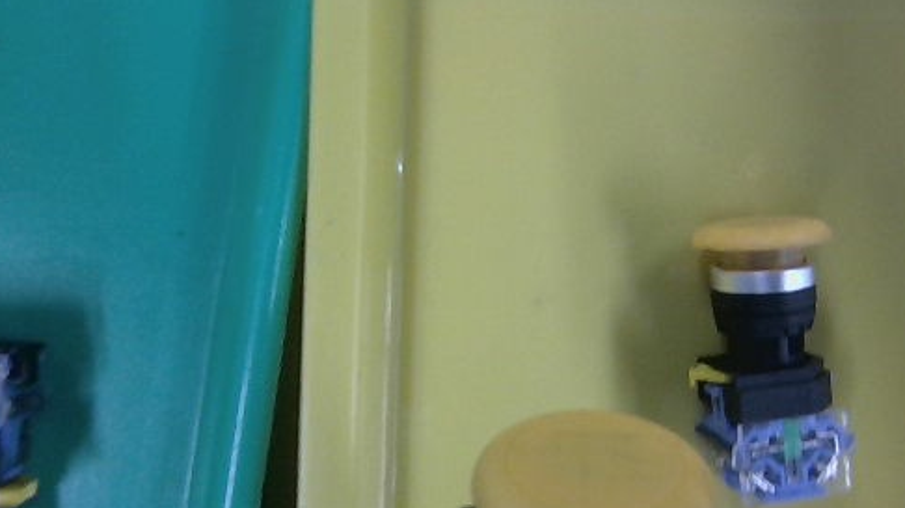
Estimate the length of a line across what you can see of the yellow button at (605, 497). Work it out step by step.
Physical span ≈ 4.0 cm
Endpoints: (473, 497), (714, 497)
Span in pixels = 714 - 473 = 241 px
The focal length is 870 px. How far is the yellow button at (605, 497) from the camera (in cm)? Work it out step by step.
Distance from the camera = focal length · physical span / span in pixels = 870 · 4.0 / 241 = 14.4 cm
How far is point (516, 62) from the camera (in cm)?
25.4
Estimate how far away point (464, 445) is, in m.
0.253
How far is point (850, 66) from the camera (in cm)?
27.3
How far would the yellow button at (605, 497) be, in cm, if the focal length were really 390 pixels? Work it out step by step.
Distance from the camera = focal length · physical span / span in pixels = 390 · 4.0 / 241 = 6.5 cm
